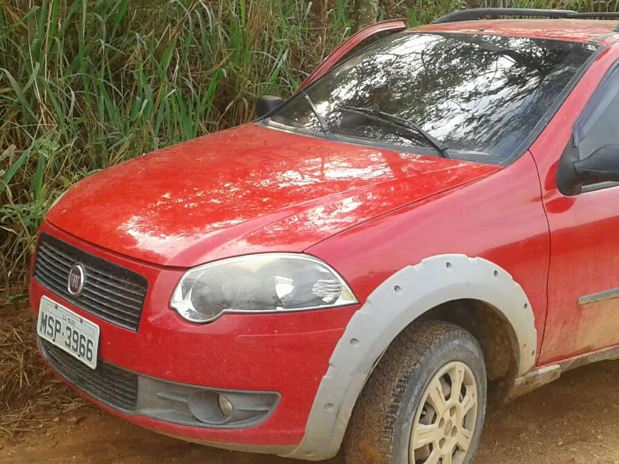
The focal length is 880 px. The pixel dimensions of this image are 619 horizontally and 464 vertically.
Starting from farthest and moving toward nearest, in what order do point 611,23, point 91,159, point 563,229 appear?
point 91,159, point 611,23, point 563,229

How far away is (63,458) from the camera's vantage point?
3243 mm

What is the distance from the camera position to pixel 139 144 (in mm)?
4782

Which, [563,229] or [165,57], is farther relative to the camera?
[165,57]

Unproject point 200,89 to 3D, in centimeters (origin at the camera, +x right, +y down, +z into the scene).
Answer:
(-66, -87, 530)

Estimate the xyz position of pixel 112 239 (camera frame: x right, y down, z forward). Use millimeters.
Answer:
(-619, 24, 2739)

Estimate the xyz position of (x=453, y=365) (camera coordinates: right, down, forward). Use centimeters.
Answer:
(47, 43, 286)

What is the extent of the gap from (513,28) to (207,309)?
2.09 metres

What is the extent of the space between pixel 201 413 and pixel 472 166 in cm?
122

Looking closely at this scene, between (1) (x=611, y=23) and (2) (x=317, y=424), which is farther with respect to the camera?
(1) (x=611, y=23)

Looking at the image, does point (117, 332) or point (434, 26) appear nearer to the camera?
point (117, 332)

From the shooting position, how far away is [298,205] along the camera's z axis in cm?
273

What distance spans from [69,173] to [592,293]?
2657mm

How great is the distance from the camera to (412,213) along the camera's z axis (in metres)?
2.69

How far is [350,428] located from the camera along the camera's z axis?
2719mm

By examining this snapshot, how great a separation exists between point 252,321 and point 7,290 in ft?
6.88

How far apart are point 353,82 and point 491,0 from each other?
4173 mm

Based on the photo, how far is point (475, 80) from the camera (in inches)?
136

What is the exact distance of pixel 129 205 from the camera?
2891 millimetres

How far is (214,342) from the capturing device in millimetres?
2490

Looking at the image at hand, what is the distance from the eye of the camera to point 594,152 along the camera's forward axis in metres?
3.09

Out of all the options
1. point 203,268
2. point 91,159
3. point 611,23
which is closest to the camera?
point 203,268

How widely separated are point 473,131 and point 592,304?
0.76 metres
